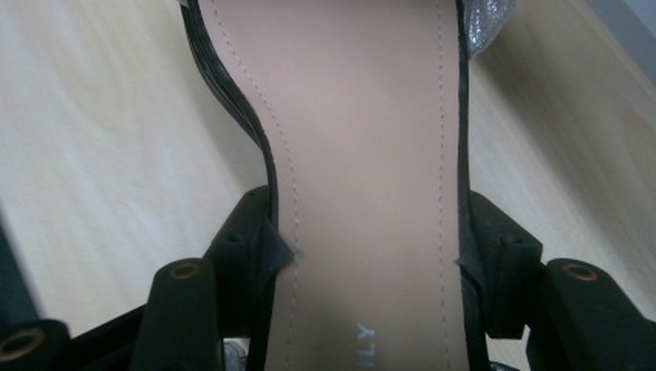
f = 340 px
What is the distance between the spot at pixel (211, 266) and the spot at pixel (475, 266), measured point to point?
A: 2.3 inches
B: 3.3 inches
A
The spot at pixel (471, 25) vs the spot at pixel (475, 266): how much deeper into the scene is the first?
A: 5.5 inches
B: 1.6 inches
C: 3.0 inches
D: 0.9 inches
D
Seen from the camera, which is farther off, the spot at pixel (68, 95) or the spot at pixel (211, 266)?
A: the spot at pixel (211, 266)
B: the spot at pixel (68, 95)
B
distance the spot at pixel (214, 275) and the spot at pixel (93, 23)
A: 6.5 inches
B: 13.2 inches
A
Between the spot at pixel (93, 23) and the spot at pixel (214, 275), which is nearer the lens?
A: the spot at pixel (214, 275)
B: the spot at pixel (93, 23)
A
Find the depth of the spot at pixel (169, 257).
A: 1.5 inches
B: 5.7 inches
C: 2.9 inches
B
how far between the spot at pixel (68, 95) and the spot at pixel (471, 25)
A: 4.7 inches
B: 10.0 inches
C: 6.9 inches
C
